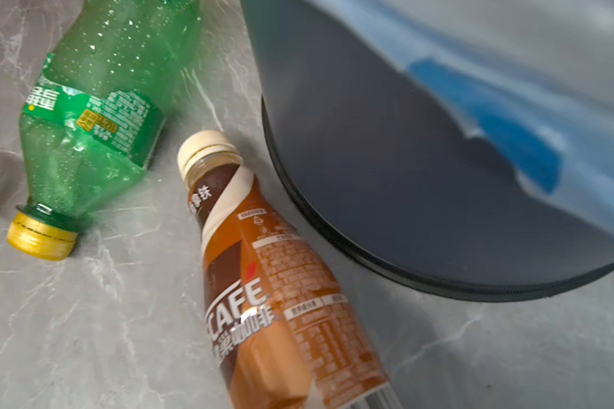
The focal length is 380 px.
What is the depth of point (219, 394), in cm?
18.3
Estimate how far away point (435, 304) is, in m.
0.184
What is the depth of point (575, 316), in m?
0.176
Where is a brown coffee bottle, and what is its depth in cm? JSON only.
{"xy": [293, 343], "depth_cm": 12.8}
